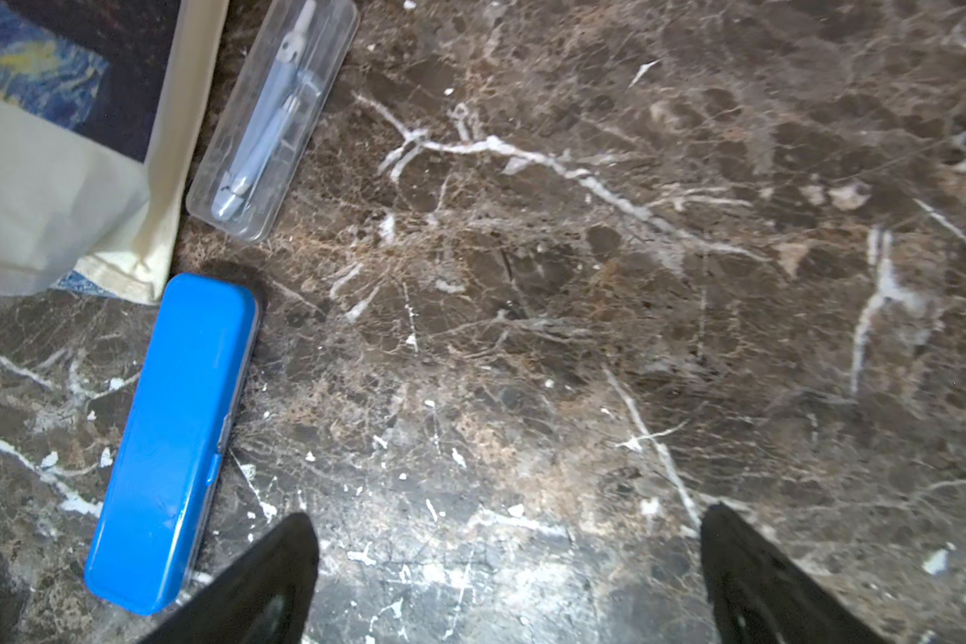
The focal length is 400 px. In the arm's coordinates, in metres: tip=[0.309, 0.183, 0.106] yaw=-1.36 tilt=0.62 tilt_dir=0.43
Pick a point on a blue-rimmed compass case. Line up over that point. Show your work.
Blue-rimmed compass case: pixel (176, 431)
Spot straight below the gripper: (538, 448)
Offset right in the image ~ -0.182 m
Offset up in the image ~ 0.004 m
Image right, in the arm's axes = (cos(yaw), sin(yaw)) = (cos(-1.36), sin(-1.36)) = (0.209, -0.978)
Image up, in the arm's axes = (-sin(yaw), cos(yaw)) = (0.978, 0.209)
Move = offset right * image right + offset up * image up = -0.182 * (0.209, -0.978) + 0.004 * (0.978, 0.209) = (-0.034, 0.179) m
New position = tip + move = (0.309, 0.183) + (-0.034, 0.179) = (0.275, 0.362) m
Distance to move = sqrt((-0.034)**2 + 0.179**2) = 0.182 m
Lined up before moving (within 0.02 m)? 0.182 >= 0.02, so no
